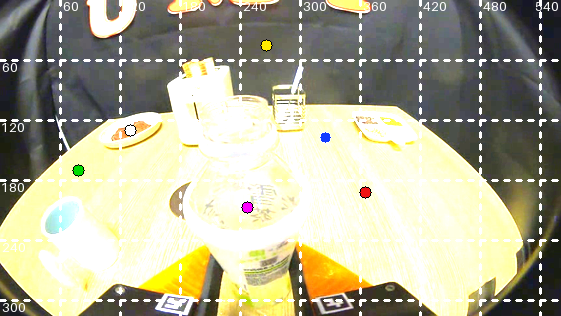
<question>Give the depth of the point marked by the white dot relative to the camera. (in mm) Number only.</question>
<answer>484</answer>
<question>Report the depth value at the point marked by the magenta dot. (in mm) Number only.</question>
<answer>78</answer>
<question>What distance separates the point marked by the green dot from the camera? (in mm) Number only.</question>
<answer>347</answer>
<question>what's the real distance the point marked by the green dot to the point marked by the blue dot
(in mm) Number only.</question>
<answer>603</answer>
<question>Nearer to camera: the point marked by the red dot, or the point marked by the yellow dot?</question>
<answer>point marked by the red dot</answer>
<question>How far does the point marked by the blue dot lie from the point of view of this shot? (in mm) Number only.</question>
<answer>464</answer>
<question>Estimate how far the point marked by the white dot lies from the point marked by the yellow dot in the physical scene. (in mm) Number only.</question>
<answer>479</answer>
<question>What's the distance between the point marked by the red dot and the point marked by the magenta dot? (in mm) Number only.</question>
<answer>258</answer>
